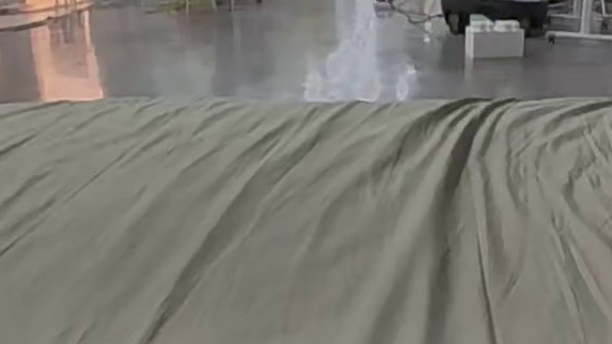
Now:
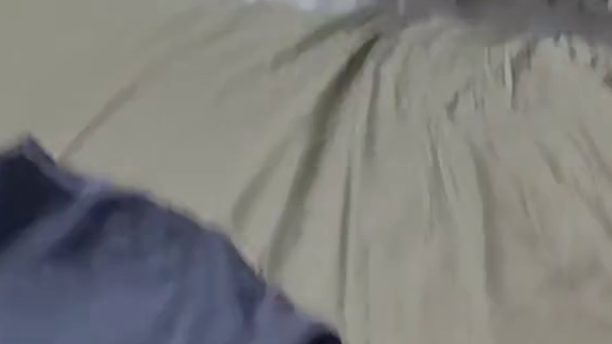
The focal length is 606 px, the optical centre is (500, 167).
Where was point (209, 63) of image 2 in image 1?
[309, 178]
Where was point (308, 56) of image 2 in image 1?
[408, 156]
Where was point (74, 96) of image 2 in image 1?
[173, 234]
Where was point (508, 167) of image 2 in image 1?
out of view
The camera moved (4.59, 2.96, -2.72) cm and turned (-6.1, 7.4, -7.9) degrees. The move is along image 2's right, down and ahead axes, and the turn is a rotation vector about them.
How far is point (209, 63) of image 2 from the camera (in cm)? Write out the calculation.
Same point in image 1: (309, 178)
Lens distortion: too large to triangulate
Estimated depth ≈ 63.5 cm
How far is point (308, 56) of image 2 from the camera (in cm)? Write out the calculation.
Same point in image 1: (408, 156)
Lens distortion: too large to triangulate
Estimated depth ≈ 71.8 cm
